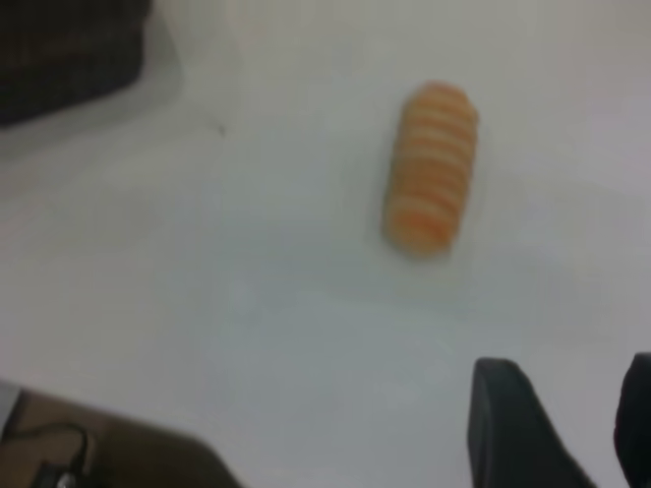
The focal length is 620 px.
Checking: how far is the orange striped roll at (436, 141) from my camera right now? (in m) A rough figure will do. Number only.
0.47
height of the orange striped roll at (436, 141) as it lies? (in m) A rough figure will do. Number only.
0.04
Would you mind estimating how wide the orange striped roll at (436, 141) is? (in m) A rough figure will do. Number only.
0.06
